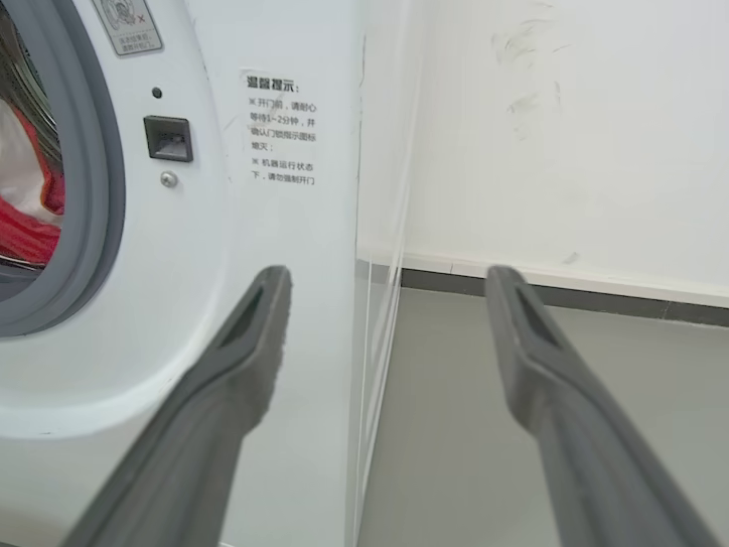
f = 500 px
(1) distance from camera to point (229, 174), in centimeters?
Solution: Depth: 23.3 cm.
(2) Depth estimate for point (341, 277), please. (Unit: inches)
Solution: It's roughly 10.1 in from the lens.
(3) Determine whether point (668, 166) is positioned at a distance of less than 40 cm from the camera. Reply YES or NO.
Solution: NO
